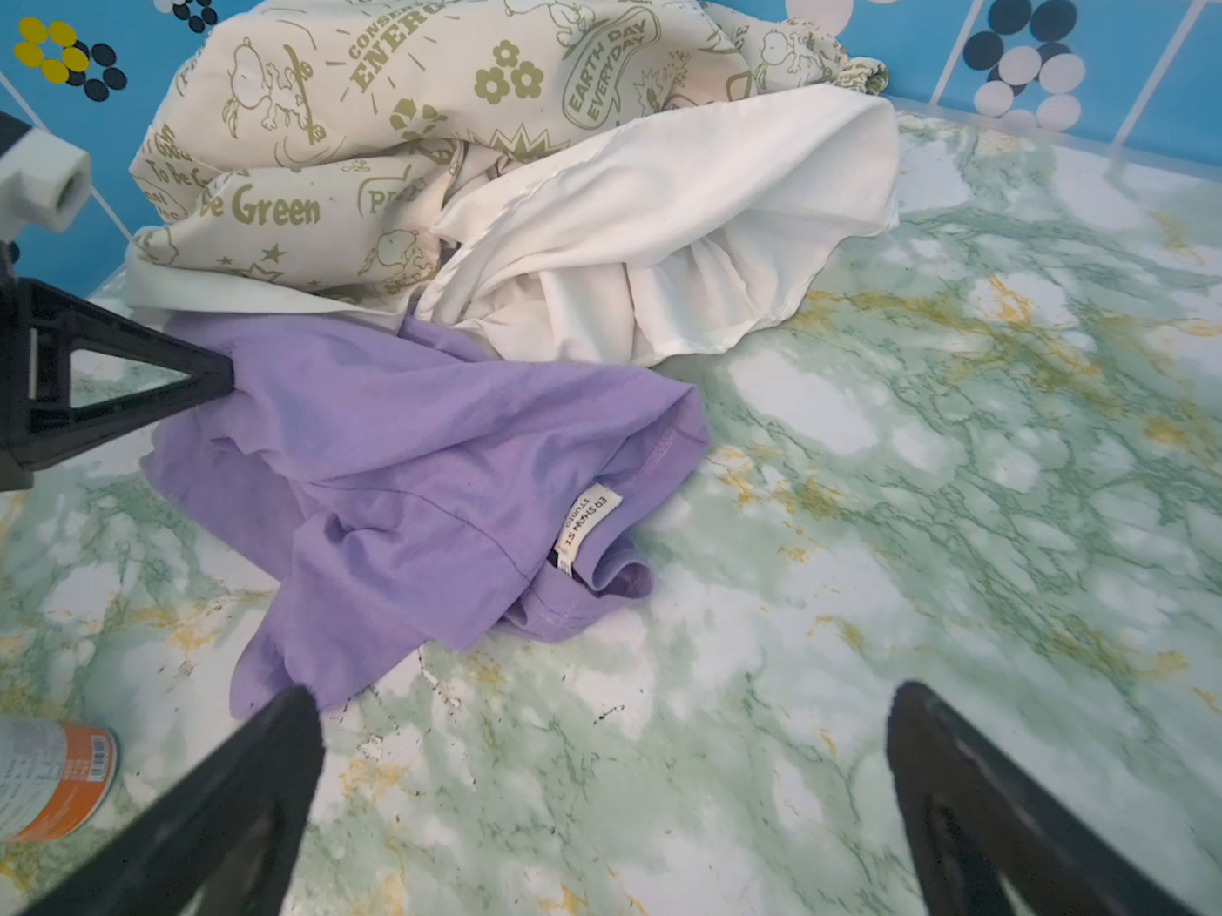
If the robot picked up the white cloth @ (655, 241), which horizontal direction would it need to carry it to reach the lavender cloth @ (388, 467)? left
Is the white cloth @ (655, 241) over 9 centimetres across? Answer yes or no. yes
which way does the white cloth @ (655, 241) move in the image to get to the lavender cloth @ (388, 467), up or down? down
